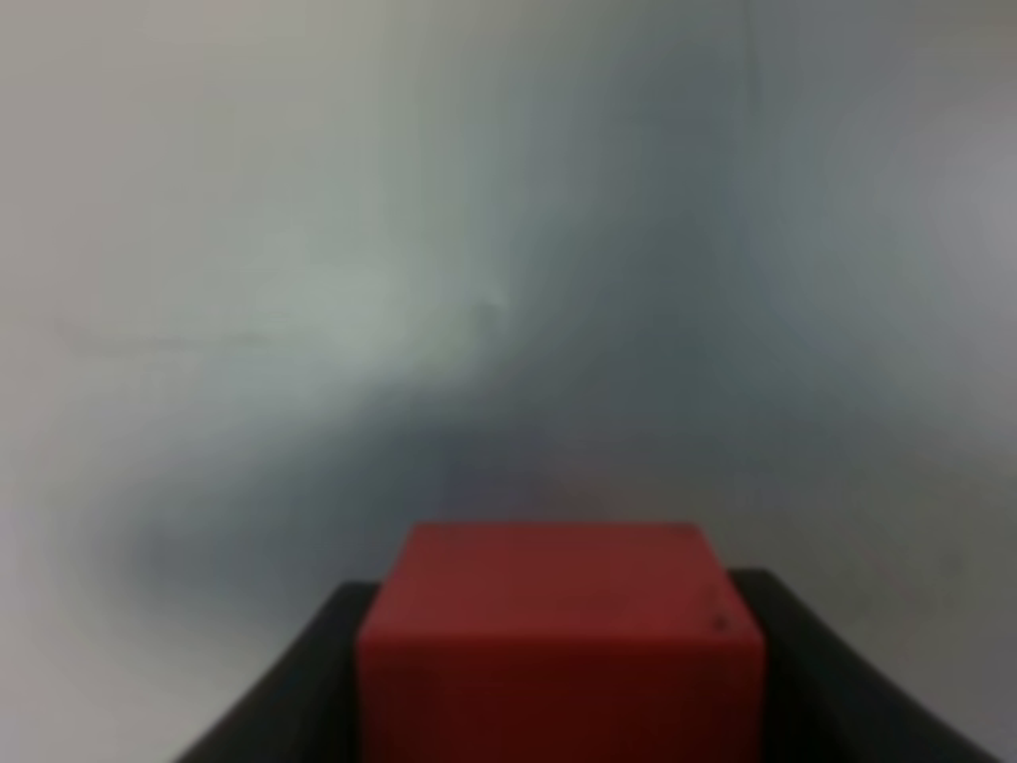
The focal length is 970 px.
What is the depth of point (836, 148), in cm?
14.0
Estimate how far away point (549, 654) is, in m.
0.092
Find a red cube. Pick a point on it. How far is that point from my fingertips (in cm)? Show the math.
Where the fingertips would meet: at (531, 623), depth: about 12.0 cm
Red cube: at (517, 642), depth: about 9.2 cm
Ahead = object depth - fingertip depth = 9.2 - 12.0 = -2.8 cm
Right of the fingertips: about -0.2 cm
Down from the fingertips: about -0.5 cm
Straight-line distance = sqrt(ahead^2 + right^2 + down^2) = sqrt((-2.8)^2 + (-0.2)^2 + (-0.5)^2) = 2.9 cm
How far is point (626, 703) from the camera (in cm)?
9.3
